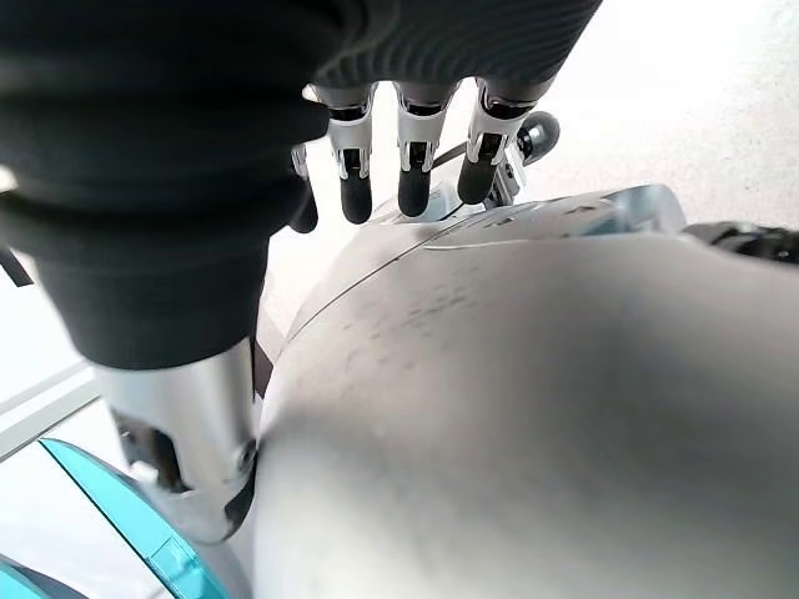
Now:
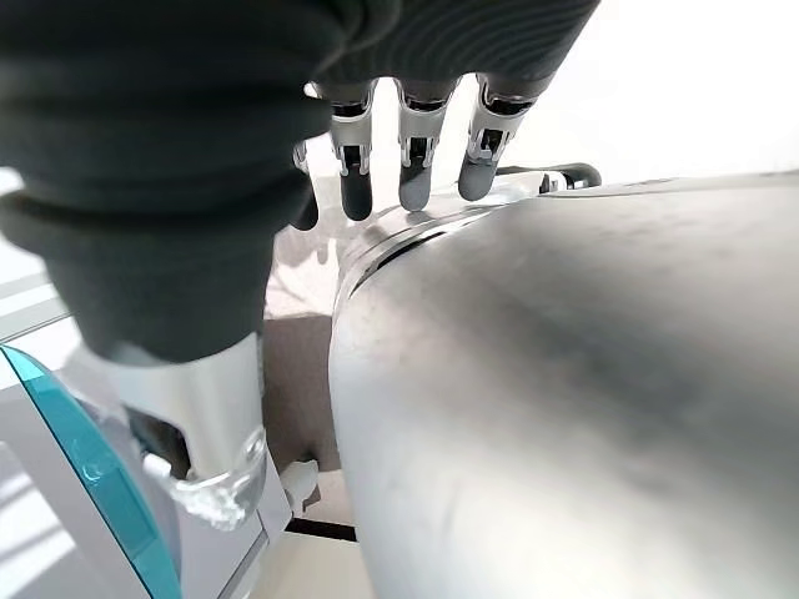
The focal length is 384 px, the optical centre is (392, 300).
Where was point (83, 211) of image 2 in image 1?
on the gripper
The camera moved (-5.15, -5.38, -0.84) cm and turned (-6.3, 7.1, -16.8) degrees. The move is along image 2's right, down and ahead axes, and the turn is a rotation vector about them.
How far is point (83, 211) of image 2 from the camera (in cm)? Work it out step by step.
Match in image 1: it moves with the camera, so can't triangulate
Depth by eye ≈ 4.7 cm
